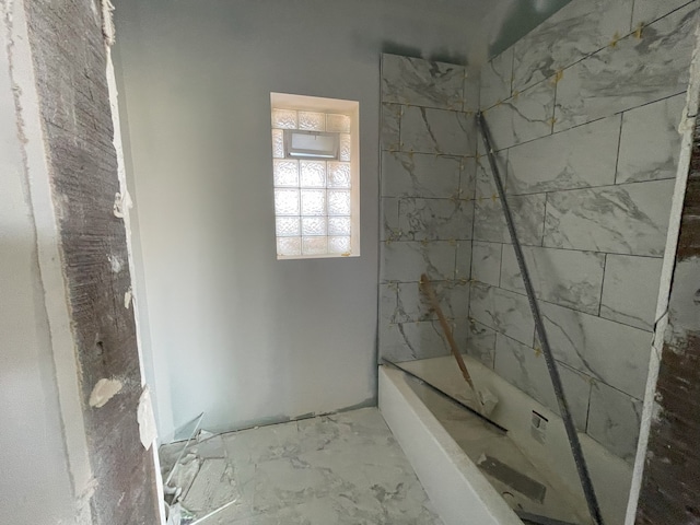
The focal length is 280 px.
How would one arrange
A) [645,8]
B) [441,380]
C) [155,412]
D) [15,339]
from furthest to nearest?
[441,380], [155,412], [645,8], [15,339]

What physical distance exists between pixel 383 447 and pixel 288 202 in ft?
5.39

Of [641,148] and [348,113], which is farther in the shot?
[348,113]

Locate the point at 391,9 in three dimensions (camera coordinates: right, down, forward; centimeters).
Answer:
(25, -154, 168)

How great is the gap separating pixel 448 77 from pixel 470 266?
4.27 feet

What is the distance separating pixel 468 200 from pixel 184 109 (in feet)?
6.07

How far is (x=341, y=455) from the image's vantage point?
1.62 m

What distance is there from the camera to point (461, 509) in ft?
3.77

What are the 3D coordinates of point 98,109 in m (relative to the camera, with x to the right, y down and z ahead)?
(-0.39, -0.24, 0.43)

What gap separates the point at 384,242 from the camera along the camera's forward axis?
6.14ft

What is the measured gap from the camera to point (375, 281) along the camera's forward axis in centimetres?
192

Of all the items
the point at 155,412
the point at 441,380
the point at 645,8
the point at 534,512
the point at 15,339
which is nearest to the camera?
the point at 15,339

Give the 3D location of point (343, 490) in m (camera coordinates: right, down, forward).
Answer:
(-0.03, 1.16, 1.41)

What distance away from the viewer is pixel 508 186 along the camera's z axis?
1.72 metres

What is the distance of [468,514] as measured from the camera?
1.11 m

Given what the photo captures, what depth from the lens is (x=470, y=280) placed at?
2068 mm

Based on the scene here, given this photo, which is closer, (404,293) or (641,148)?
(641,148)

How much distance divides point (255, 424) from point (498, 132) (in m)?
2.47

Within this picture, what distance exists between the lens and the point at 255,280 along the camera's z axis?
1.71 m

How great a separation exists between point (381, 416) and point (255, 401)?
0.86 m

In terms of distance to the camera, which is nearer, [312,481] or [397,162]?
[312,481]

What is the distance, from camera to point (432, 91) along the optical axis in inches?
71.6

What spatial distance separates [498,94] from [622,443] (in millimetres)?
1941
